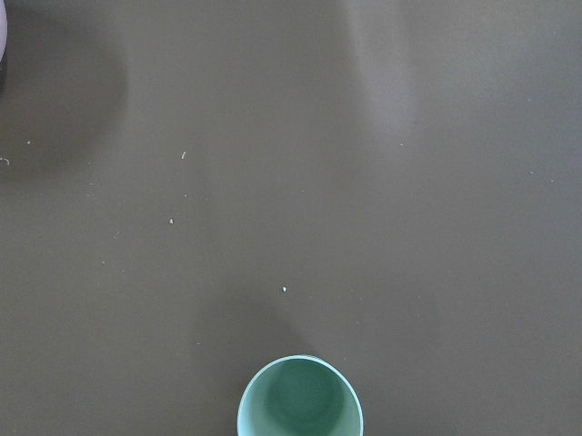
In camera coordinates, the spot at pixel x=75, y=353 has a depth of 35.2 cm.
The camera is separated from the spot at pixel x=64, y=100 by 39.3 cm.
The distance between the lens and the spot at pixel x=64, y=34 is 40.6 cm.
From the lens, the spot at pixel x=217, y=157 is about 37.4 cm away.
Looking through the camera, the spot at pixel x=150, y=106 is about 38.6 cm away.
